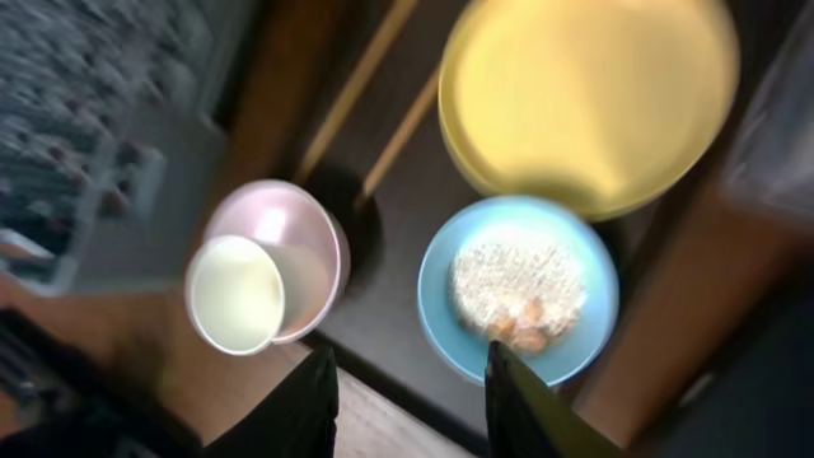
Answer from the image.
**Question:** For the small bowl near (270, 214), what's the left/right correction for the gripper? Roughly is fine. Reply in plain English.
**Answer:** For the fingers to line up with the small bowl near (270, 214), the hand should shift 109 millimeters left.

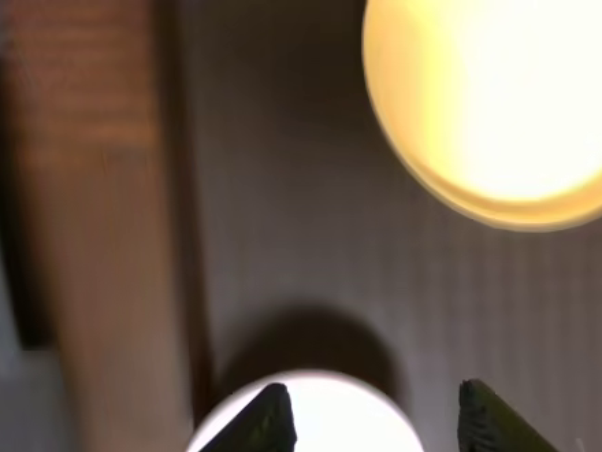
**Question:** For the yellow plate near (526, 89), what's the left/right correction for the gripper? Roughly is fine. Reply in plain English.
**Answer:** For the fingers to line up with the yellow plate near (526, 89), the hand should shift 92 millimeters right.

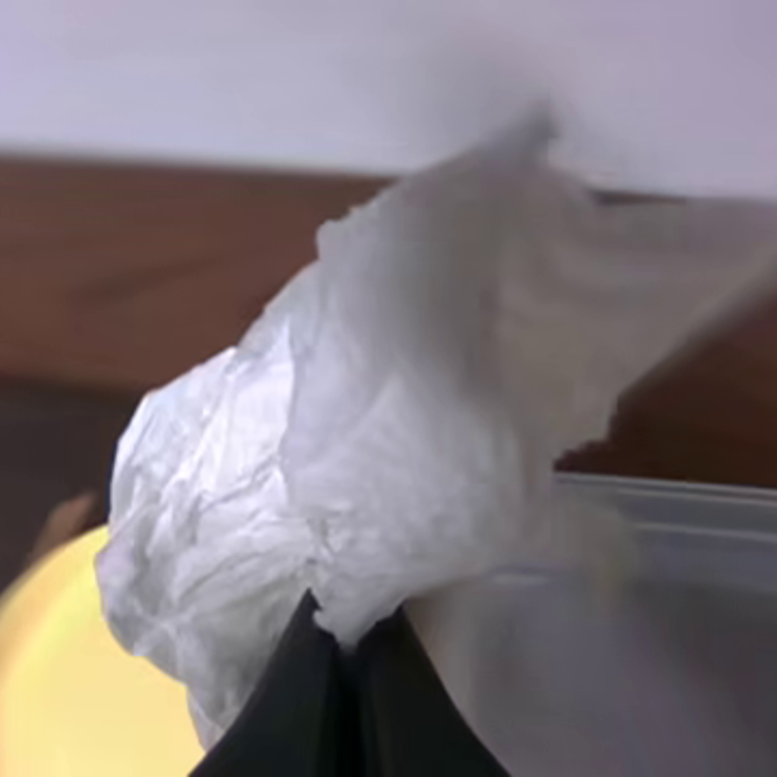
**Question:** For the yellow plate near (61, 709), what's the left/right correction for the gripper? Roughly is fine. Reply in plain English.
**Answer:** For the fingers to line up with the yellow plate near (61, 709), the hand should shift 122 millimeters left.

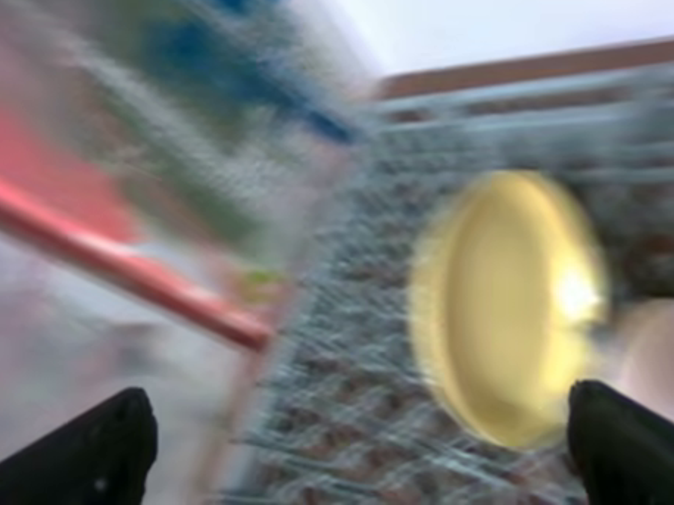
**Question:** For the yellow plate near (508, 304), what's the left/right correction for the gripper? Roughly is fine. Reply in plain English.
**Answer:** For the fingers to line up with the yellow plate near (508, 304), the hand should shift 110 millimeters right.

